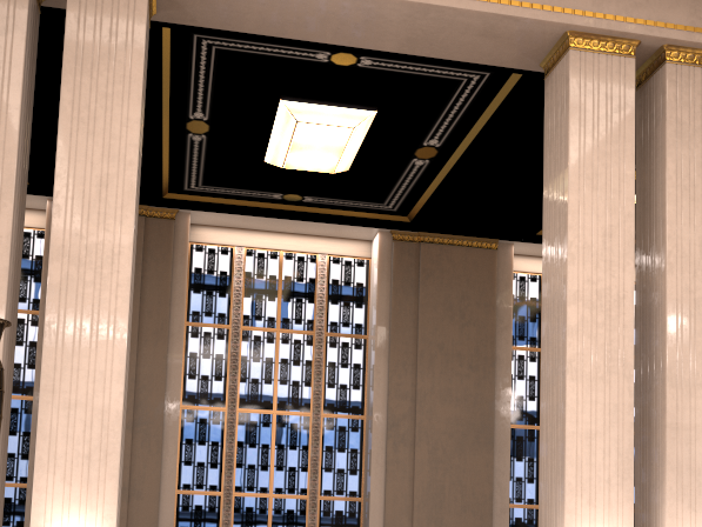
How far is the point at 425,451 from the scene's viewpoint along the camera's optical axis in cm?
1613

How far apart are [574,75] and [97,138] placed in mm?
4628

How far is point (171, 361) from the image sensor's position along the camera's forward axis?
15.9m

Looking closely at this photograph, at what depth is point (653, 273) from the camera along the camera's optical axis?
1050 cm

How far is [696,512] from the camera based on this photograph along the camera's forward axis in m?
9.62

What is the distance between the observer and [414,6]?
408 inches

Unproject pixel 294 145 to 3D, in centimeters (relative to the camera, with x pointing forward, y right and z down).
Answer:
(1364, -71, -147)

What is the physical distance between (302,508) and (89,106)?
8550 mm

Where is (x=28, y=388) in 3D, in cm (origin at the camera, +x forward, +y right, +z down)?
(1597, -494, 192)

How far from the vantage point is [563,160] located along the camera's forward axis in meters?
10.5

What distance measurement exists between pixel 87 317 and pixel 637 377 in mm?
5477

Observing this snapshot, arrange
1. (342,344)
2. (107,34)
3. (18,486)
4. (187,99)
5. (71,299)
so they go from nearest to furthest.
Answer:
1. (71,299)
2. (107,34)
3. (187,99)
4. (18,486)
5. (342,344)

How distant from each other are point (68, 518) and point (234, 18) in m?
5.13

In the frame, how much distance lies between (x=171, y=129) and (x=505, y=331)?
6.37 meters

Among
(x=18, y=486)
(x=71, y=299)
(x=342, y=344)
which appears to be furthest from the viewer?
(x=342, y=344)

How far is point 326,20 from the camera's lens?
1069cm

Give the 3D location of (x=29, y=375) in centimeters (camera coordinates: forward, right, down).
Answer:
(1603, -493, 173)

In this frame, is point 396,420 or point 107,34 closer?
point 107,34

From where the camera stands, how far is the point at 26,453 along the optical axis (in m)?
15.7

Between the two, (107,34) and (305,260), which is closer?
(107,34)

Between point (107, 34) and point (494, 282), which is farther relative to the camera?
point (494, 282)

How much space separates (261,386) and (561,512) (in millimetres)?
7916

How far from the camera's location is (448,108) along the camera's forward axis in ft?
42.2
